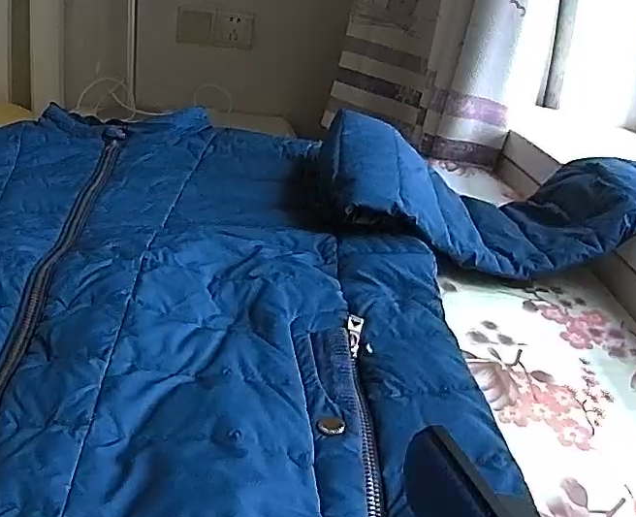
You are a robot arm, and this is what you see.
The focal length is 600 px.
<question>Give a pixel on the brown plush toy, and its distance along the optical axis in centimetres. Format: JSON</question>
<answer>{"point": null, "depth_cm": null}</answer>
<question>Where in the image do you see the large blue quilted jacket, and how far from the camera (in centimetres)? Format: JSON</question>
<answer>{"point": [112, 364], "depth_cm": 24.4}</answer>
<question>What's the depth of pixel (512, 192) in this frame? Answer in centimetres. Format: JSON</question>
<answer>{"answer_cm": 66.5}</answer>
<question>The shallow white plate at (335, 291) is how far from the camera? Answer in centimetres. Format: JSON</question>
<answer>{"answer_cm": null}</answer>
